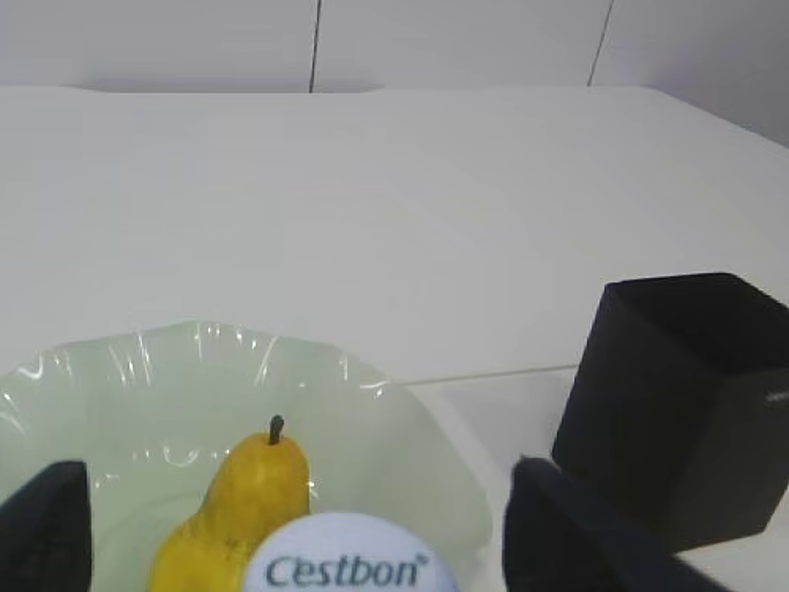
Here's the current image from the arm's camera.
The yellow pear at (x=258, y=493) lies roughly 139 mm from the fingertips.
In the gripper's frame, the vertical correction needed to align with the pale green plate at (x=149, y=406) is 105 mm down.
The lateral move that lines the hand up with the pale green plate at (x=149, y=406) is 69 mm left.
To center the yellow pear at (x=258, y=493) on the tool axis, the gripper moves 12 mm left and 75 mm down.
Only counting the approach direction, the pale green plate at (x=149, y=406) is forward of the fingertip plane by 231 mm.
